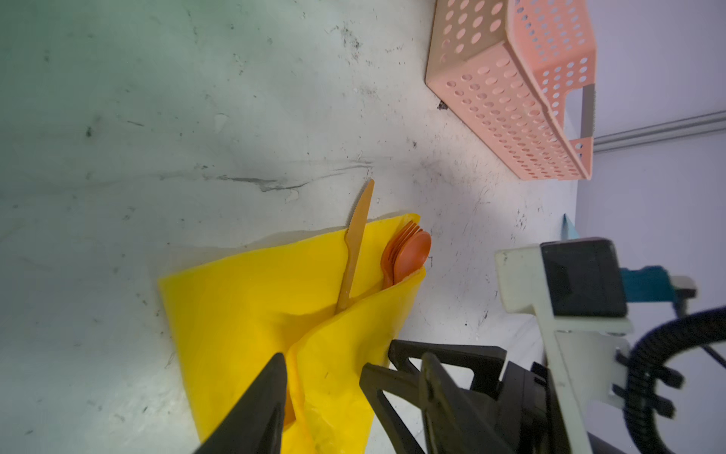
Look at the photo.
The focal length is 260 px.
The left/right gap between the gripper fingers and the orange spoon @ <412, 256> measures 5.0 cm to the right.
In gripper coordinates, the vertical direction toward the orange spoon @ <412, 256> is down.
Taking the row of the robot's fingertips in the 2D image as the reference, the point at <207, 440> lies below it.
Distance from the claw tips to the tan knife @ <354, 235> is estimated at 10.9 cm.
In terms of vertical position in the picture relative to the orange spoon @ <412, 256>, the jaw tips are further down.
